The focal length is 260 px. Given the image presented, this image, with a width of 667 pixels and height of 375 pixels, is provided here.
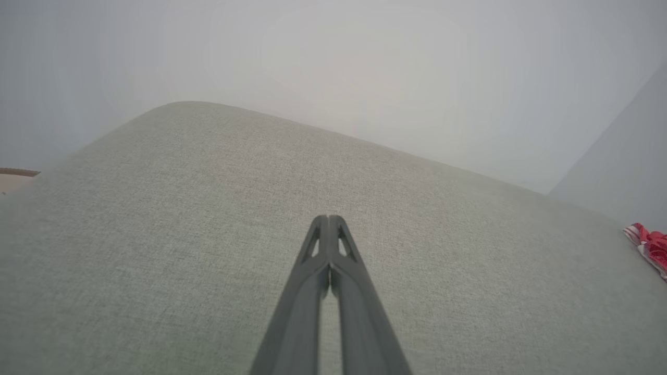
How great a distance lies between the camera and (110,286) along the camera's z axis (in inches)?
6.79

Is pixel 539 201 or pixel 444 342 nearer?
pixel 444 342

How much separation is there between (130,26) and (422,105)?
0.68m

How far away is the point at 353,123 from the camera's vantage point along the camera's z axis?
0.65m

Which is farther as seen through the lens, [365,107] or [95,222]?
[365,107]

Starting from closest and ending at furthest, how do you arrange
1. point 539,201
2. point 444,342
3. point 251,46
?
point 444,342 < point 539,201 < point 251,46

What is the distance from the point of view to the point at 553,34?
0.51 metres

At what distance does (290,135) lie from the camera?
15.59 inches

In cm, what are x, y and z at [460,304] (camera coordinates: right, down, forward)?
(11.5, 11.1, 22.5)

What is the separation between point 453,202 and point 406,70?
14.29 inches

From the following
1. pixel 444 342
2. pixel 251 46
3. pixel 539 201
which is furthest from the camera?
pixel 251 46

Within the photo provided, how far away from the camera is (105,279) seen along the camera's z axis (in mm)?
174

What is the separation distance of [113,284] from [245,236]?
0.10 metres

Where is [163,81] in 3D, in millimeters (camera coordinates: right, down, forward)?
(-398, -236, 593)

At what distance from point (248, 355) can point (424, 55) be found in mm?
608

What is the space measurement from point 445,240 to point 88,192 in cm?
35.3

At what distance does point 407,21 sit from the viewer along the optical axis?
0.51 meters

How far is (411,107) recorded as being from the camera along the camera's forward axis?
2.039ft

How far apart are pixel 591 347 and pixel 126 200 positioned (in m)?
0.45

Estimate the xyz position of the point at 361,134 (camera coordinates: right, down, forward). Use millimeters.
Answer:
(76, -119, 661)

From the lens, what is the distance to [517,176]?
0.74 metres

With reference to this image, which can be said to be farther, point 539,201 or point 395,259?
point 539,201

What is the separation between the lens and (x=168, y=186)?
251mm
